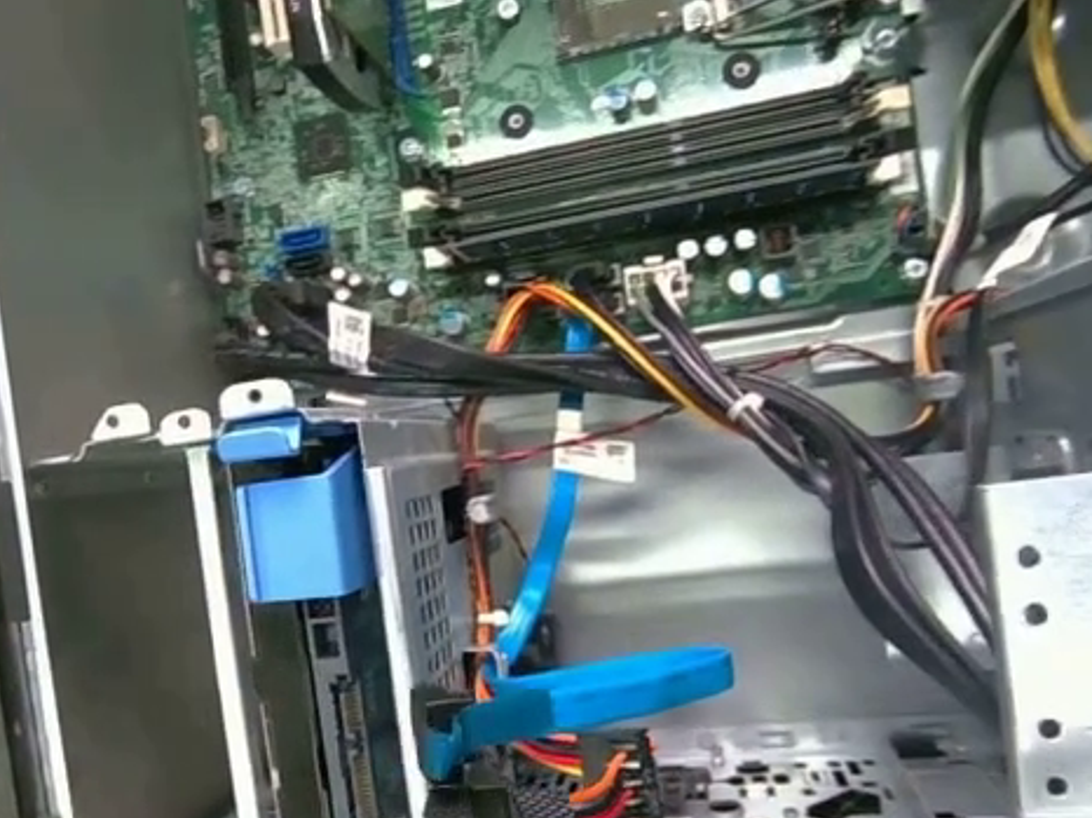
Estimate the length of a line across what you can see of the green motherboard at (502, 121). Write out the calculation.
Physical size ≈ 24.2 cm
Endpoints: (205, 121), (910, 121)
Apparent size = 910 - 205 = 705 px
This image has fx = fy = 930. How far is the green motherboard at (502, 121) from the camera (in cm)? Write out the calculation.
Depth = focal length × physical size / apparent size = 930 × 24.2 / 705 = 31.9 cm
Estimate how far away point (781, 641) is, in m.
0.324
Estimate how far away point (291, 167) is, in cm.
34.6
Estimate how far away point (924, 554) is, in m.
0.224
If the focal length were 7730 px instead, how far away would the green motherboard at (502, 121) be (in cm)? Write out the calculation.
Depth = focal length × physical size / apparent size = 7730 × 24.2 / 705 = 265.3 cm
